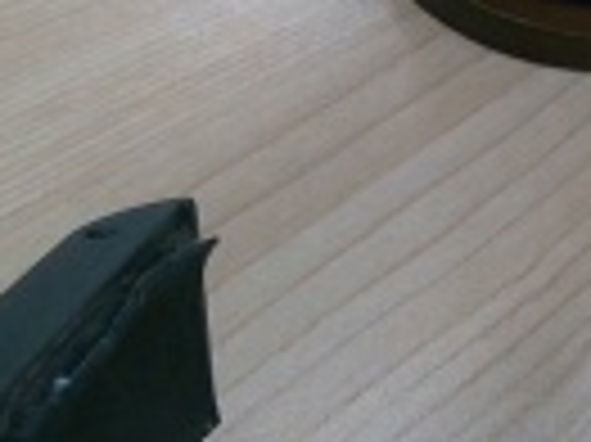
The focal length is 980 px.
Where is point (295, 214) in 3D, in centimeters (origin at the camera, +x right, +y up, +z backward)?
(0.1, 0.1, -19.1)

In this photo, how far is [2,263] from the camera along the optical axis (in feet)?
0.626

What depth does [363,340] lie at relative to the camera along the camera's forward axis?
0.175 m

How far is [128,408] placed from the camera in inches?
3.28

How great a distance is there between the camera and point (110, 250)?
89 millimetres

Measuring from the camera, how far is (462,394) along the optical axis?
0.548 feet

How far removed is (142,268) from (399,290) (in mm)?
97

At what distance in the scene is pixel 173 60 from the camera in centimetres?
21.7

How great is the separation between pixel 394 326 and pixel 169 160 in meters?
0.058

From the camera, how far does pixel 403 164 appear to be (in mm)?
196

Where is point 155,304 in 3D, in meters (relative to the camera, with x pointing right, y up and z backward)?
(-0.011, -0.007, -0.087)

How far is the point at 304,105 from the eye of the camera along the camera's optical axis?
0.680 feet

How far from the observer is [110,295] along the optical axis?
3.28 inches

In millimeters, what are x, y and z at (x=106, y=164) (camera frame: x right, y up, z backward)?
(-36, 11, -202)
